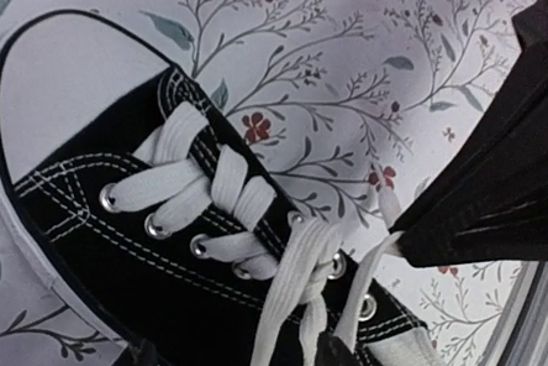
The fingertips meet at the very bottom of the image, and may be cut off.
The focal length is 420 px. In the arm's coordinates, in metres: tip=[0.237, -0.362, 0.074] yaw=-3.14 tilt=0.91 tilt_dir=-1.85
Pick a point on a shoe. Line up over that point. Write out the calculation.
Shoe: pixel (142, 209)
Spot straight below the gripper: (197, 345)
Offset right in the picture ≈ -0.022 m
Offset up in the picture ≈ 0.043 m
Picture right, in the arm's axes = (cos(yaw), sin(yaw)) = (cos(-3.14), sin(-3.14)) = (-1.000, -0.002)
Picture up, in the arm's axes = (-sin(yaw), cos(yaw)) = (0.002, -1.000)
Move = offset right × picture right + offset up × picture up = -0.022 × (-1.000, -0.002) + 0.043 × (0.002, -1.000) = (0.022, -0.043) m
Goal = tip + move = (0.237, -0.362) + (0.022, -0.043) = (0.259, -0.405) m
Distance to move = √(0.022² + (-0.043)²) = 0.048 m
Lined up before moving (within 0.02 m)? 0.048 ≥ 0.02, so no
